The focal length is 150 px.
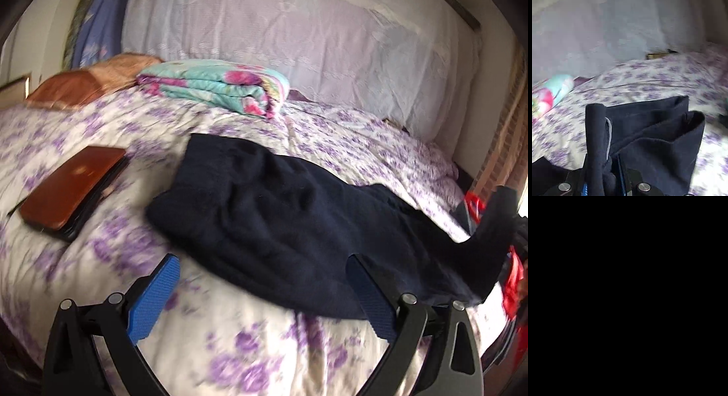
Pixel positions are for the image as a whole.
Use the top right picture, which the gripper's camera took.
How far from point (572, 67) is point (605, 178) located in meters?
0.899

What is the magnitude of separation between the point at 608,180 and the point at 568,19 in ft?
3.004

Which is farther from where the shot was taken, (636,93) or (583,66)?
(583,66)

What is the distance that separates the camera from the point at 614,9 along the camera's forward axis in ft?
2.311

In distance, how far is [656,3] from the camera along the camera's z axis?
2.162 ft

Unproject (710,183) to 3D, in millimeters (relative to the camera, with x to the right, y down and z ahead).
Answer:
(146, 136, 204)

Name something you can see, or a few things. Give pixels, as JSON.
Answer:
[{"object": "legs", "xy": [660, 139]}, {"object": "pants", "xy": [596, 139]}]

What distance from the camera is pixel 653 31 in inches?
28.10

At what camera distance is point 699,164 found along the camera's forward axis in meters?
0.250

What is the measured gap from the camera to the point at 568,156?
34.5cm

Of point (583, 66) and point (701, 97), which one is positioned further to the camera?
point (583, 66)

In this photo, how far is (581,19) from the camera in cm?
75.8

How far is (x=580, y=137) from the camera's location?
41.5 cm

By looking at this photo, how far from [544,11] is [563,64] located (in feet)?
1.283

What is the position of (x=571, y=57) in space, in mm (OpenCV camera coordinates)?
(-343, -254, 858)

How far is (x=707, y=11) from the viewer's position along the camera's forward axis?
0.664m

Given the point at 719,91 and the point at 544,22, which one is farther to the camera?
the point at 544,22

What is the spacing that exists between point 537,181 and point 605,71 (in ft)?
2.166
